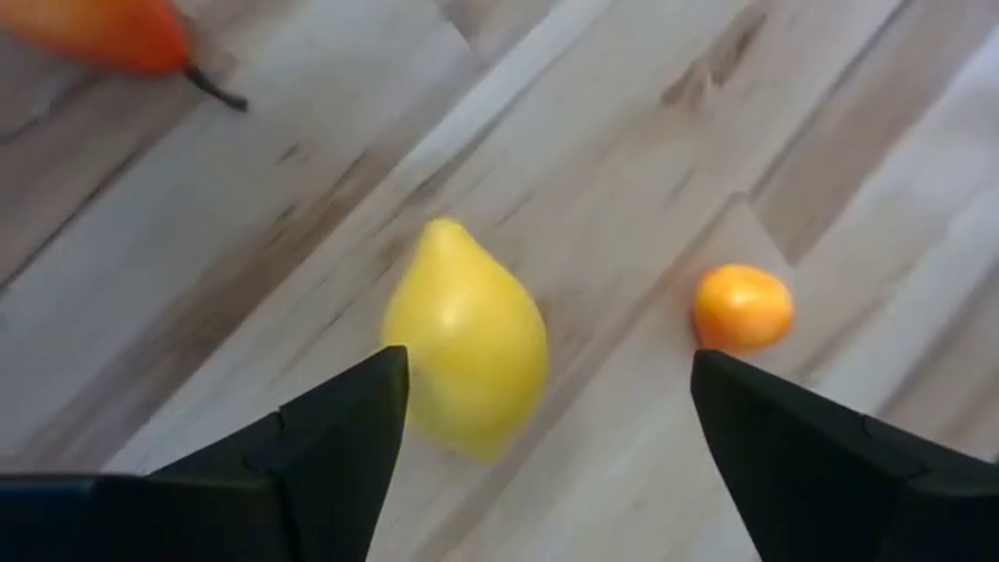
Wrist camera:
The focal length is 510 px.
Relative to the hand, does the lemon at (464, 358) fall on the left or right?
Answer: left
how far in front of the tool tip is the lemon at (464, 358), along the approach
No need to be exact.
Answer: approximately 1 cm
